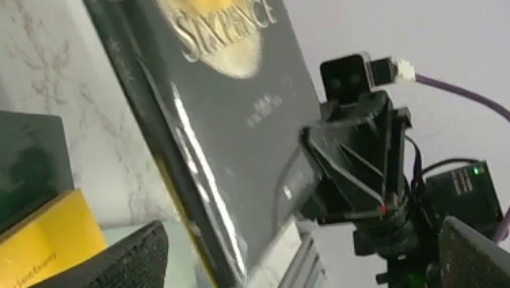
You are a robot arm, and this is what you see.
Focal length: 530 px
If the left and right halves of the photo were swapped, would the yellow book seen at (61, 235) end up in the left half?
no

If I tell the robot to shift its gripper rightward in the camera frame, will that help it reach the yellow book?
no

